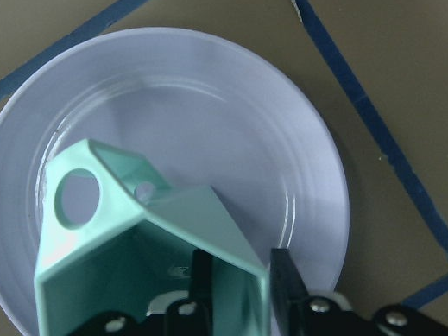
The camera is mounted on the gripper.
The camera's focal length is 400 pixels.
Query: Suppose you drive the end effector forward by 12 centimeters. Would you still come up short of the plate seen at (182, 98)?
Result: No
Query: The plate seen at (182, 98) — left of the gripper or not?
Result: Yes
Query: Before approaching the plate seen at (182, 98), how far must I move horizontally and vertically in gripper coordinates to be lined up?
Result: Left: 2.9 centimeters, up: 6.8 centimeters
